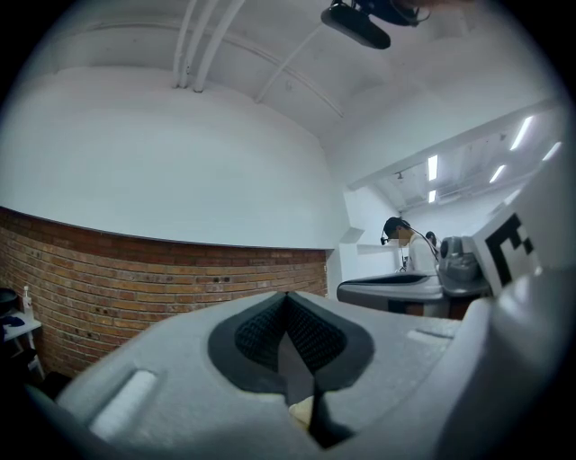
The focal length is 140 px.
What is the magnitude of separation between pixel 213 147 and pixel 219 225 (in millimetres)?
578

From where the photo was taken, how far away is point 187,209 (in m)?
0.675

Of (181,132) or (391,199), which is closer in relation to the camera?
(181,132)

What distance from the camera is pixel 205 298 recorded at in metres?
0.728

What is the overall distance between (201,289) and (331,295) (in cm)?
124.3

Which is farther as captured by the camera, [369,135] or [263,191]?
[369,135]

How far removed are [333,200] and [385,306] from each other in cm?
149.5

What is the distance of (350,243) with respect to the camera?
59.72 inches

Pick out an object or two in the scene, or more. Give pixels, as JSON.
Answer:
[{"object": "brick wall", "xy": [135, 269]}]

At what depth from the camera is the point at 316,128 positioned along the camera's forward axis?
163.6cm

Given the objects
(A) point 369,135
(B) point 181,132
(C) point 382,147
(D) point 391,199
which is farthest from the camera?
(D) point 391,199

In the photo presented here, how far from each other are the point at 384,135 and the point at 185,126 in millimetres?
1823

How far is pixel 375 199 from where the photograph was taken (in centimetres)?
287.8

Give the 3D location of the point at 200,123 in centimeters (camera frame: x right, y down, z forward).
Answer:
(-67.1, -80.5, 78.1)

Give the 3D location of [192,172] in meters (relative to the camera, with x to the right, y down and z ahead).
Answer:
(-0.599, -0.346, 0.716)

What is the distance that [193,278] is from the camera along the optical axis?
71.3 centimetres

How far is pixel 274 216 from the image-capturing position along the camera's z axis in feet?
3.399

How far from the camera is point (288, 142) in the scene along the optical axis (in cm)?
134.2
